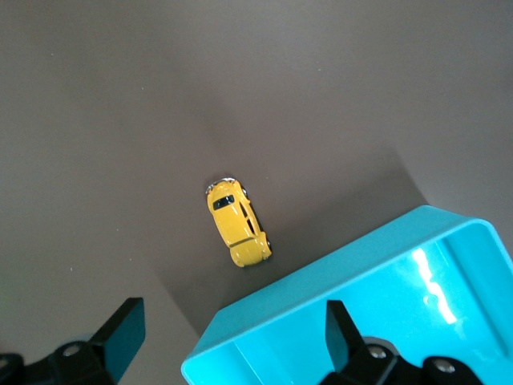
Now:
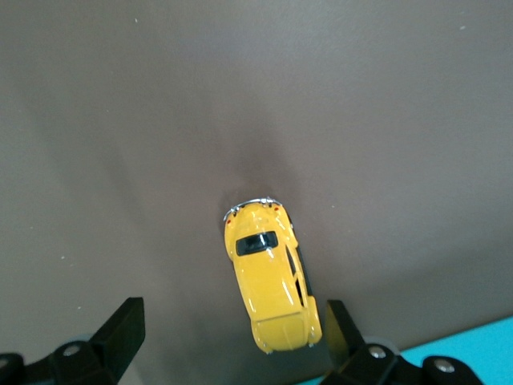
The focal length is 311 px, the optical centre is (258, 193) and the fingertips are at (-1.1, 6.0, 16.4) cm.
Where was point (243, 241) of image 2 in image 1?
[216, 202]
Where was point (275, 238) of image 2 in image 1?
[233, 198]
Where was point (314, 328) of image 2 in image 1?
[265, 249]
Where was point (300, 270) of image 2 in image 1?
[252, 215]
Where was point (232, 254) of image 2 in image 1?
[212, 211]
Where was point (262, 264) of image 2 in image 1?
[228, 213]
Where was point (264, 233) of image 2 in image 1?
[227, 196]
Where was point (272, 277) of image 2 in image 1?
[234, 220]
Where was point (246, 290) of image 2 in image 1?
[222, 230]
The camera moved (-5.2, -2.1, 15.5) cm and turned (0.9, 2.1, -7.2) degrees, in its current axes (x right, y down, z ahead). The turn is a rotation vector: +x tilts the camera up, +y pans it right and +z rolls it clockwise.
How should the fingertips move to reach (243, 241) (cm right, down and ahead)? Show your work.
Same point in image 1: (216, 202)
Lens distortion: small
Corrected for the turn = (216, 202) rotated by (-0.9, -2.1, 7.2) degrees = (203, 201)
Shift in x = 203 - 243 = -40 px
Pixels from centre = 203 - 258 = -55 px
Depth = (focal length * move right - pixels from centre * move ahead) / shift = (311 * (-5.2) - (-55) * 15.5) / (-40) = (-1617.2 - (-852.5)) / (-40) = -764.7 / (-40) = 19.1 cm
Right of the camera = (x - centre x) * depth / focal length = (243 - 258) * 19.1 / 311 = -0.9 cm
Down from the camera = (y - centre y) * depth / focal length = (241 - 193) * 19.1 / 311 = 2.9 cm
Offset = (right, down, depth) - fingertips = (-0.9, 2.9, 19.1) - (-1.1, 6.0, 16.4) = (0.2, -3.1, 2.7) cm
Is that point where the fingertips would close? no
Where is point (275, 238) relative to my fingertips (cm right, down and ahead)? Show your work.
Same point in image 1: (233, 198)
Lens distortion: small
Corrected for the turn = (233, 198) rotated by (-0.9, -2.1, 7.2) degrees = (221, 199)
Shift in x = 221 - 275 = -54 px
Pixels from centre = 221 - 258 = -37 px
Depth = (focal length * move right - pixels from centre * move ahead) / shift = (311 * (-5.2) - (-37) * 15.5) / (-54) = (-1617.2 - (-573.5)) / (-54) = -1043.7 / (-54) = 19.3 cm
Right of the camera = (x - centre x) * depth / focal length = (275 - 258) * 19.3 / 311 = 1.1 cm
Down from the camera = (y - centre y) * depth / focal length = (238 - 193) * 19.3 / 311 = 2.8 cm
Offset = (right, down, depth) - fingertips = (1.1, 2.8, 19.3) - (-1.1, 6.0, 16.4) = (2.2, -3.2, 2.9) cm
Is that point where the fingertips would close? no
